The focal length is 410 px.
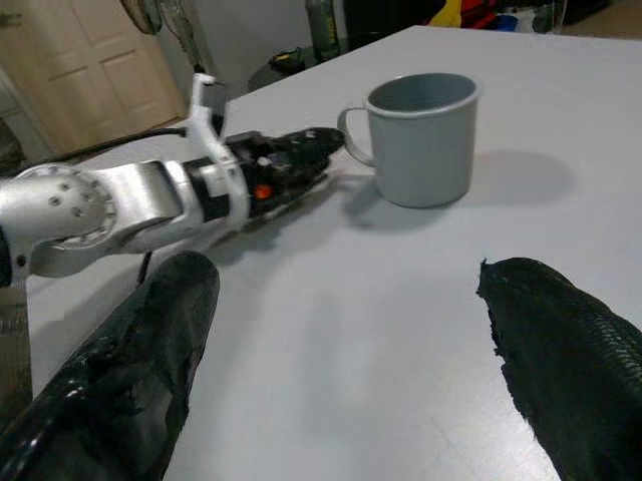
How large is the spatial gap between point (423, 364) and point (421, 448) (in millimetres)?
45

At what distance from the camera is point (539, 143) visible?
361 mm

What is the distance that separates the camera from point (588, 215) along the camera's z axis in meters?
0.282

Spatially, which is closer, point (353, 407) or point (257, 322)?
point (353, 407)

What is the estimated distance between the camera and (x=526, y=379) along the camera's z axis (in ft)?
0.261

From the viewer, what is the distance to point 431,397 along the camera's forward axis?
0.208 meters

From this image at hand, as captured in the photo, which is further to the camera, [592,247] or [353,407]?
[592,247]

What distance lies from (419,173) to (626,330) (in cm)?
24.8

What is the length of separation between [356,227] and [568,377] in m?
0.260

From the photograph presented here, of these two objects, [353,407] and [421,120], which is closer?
[353,407]

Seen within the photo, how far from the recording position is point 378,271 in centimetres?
28.4

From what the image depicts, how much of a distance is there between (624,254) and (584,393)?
0.783ft

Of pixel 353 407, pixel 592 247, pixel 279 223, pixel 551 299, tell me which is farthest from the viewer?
pixel 279 223

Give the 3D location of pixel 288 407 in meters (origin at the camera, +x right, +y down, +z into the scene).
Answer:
(-0.017, 0.091, 0.218)

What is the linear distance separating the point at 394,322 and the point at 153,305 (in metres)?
0.195

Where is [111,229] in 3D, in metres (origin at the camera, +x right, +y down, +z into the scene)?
(-0.125, -0.004, 0.244)

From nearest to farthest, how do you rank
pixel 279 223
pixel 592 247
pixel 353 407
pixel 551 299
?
pixel 551 299
pixel 353 407
pixel 592 247
pixel 279 223

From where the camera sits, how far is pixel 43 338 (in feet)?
0.971

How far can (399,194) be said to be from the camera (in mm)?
325

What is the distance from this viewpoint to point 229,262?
0.320 m

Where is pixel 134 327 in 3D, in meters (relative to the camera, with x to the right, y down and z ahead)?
(-0.030, 0.015, 0.065)

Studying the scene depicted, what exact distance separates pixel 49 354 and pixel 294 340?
0.176 meters

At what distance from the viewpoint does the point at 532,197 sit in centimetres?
30.9
